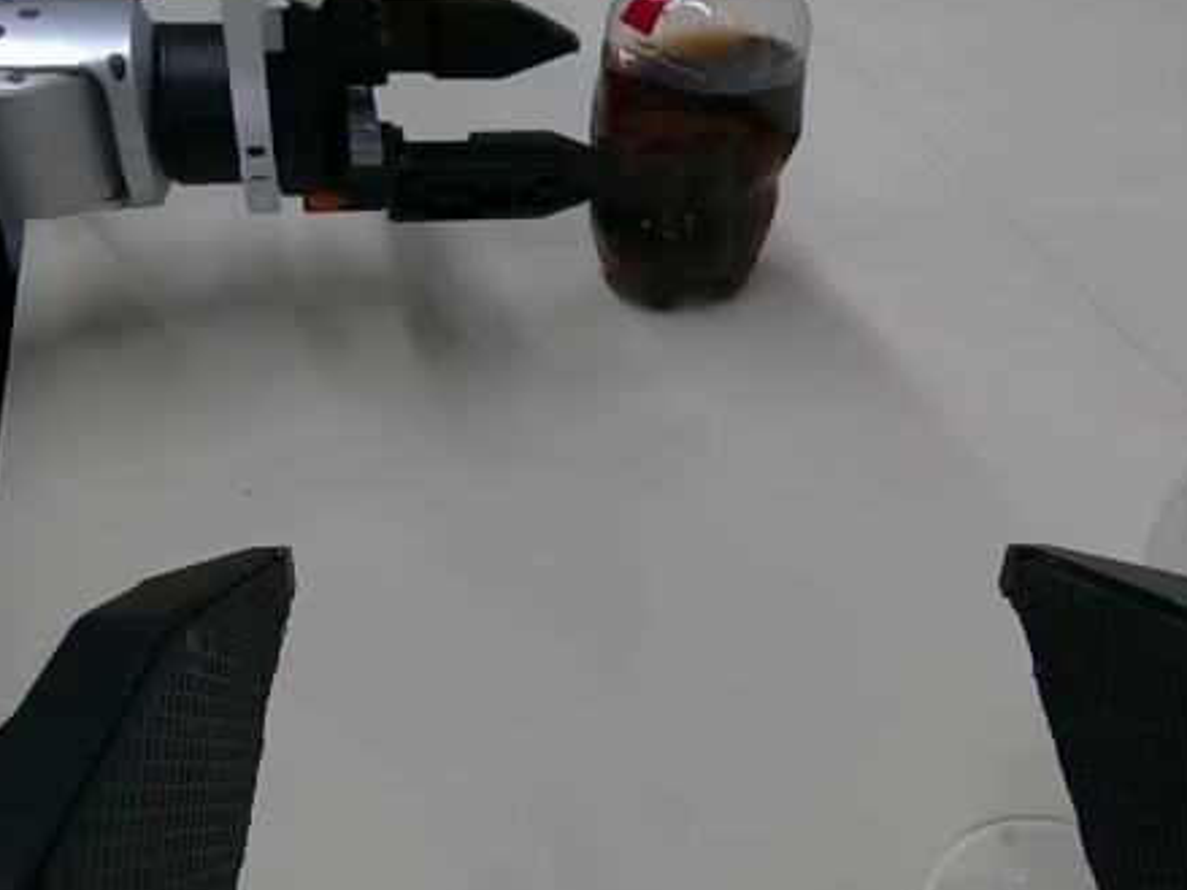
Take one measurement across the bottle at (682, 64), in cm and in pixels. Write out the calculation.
Actual size ~ 6.6 cm
Endpoints: (604, 56), (803, 78)
Apparent size = sqrt((803 - 604)**2 + (78 - 56)**2) = 200 px
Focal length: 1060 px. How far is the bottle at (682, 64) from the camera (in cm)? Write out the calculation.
Distance = focal length * actual size / apparent size = 1060 * 6.6 / 200 = 35.0 cm
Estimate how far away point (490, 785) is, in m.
0.268
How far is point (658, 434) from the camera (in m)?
0.360
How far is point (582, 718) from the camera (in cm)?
28.2
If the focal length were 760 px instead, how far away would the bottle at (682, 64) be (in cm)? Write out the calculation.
Distance = focal length * actual size / apparent size = 760 * 6.6 / 200 = 25.1 cm
